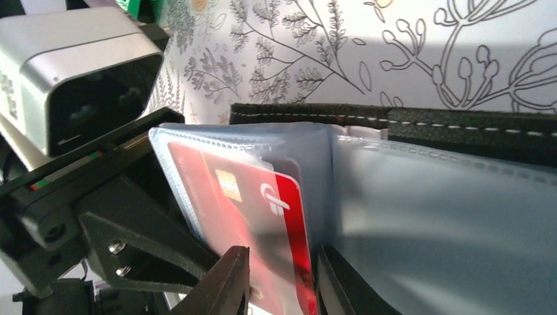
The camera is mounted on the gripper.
### To line the hand up with the red card near 244,196, how far left or right, and how far up or down, in m?
0.014 left, 0.021 up

### Please report the distance between the lens and the red card near 244,196. Report lengths in m.
0.092

